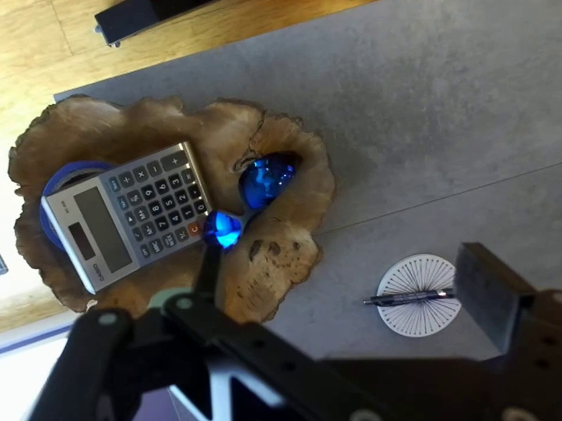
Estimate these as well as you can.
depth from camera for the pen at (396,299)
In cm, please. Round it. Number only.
50

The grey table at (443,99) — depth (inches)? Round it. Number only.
18

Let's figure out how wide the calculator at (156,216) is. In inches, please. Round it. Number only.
6

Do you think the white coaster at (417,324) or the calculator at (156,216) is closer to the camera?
calculator

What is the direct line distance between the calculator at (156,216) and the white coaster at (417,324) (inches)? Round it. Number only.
13

